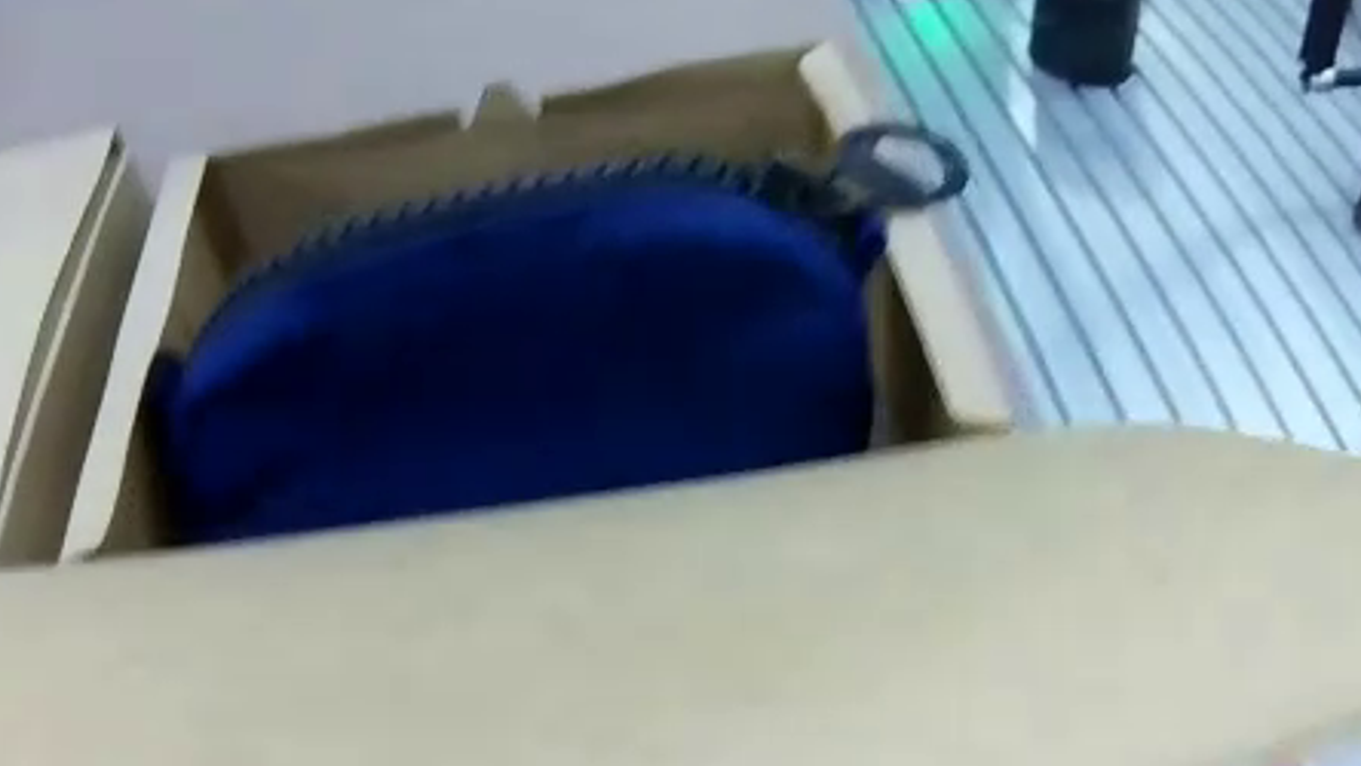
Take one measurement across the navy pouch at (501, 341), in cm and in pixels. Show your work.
Physical size ≈ 20.4 cm
Edges: (152, 390), (863, 291)
Size in the image = √((863 - 152)² + (390 - 291)²) = 718 px
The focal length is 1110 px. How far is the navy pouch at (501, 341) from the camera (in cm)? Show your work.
Distance from the camera = focal length × physical size / size in the image = 1110 × 20.4 / 718 = 31.5 cm
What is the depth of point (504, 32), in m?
0.567
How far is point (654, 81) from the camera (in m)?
0.379
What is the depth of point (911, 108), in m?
0.701
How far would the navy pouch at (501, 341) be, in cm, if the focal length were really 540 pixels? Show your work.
Distance from the camera = focal length × physical size / size in the image = 540 × 20.4 / 718 = 15.3 cm
